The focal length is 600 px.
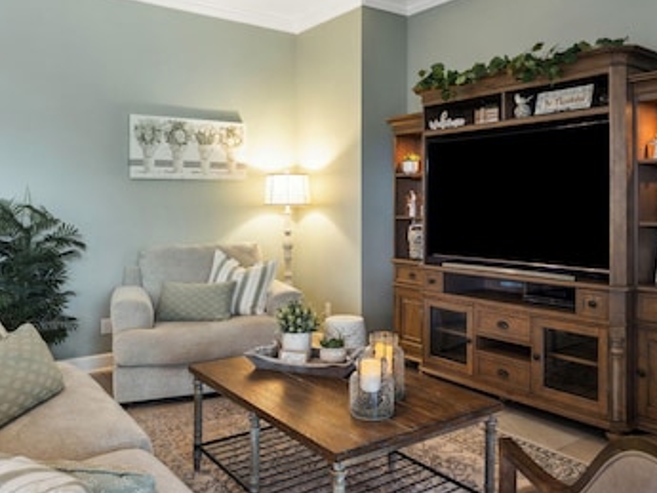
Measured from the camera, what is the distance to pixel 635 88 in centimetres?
297

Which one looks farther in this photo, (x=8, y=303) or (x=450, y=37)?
(x=450, y=37)

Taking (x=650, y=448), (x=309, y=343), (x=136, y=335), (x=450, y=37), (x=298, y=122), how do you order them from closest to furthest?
(x=650, y=448) → (x=309, y=343) → (x=136, y=335) → (x=450, y=37) → (x=298, y=122)

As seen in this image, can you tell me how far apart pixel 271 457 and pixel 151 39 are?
3.28m

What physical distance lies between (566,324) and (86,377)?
2429 millimetres

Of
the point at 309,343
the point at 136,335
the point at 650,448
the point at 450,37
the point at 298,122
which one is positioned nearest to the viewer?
the point at 650,448

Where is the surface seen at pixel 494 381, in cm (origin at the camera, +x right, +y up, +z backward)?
(102, -82, -366)

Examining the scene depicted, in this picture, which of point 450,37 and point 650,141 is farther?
point 450,37

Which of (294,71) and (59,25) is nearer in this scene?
(59,25)

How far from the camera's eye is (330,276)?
194 inches

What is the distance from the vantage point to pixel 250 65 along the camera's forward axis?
5.03 m

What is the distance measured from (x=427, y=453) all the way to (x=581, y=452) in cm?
81

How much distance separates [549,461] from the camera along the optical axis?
287 cm

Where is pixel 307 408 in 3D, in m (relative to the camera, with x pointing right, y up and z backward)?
(-0.07, -0.59, -2.23)

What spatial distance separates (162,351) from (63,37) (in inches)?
92.8

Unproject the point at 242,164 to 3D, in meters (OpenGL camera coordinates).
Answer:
(-0.71, 0.69, -4.99)

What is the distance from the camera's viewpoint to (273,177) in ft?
16.1

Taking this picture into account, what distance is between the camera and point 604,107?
122 inches

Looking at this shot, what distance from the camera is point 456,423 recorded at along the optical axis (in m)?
2.11

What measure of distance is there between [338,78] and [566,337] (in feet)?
8.81

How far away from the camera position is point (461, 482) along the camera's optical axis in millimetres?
2566

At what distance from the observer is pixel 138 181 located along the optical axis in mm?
4584

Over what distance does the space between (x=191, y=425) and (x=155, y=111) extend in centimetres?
244
